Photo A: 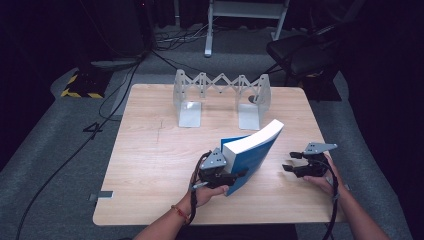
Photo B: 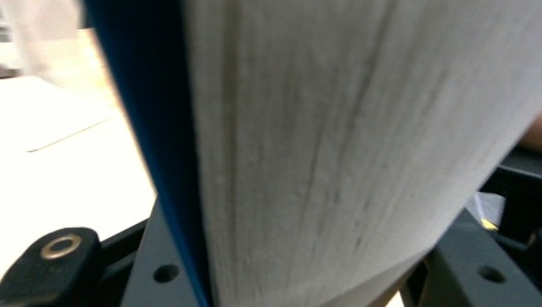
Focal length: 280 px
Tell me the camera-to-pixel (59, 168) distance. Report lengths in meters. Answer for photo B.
0.229 m
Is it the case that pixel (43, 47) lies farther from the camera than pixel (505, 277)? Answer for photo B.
yes
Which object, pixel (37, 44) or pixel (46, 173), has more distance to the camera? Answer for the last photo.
pixel (37, 44)
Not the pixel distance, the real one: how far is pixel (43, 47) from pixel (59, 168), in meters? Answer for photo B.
0.173 m
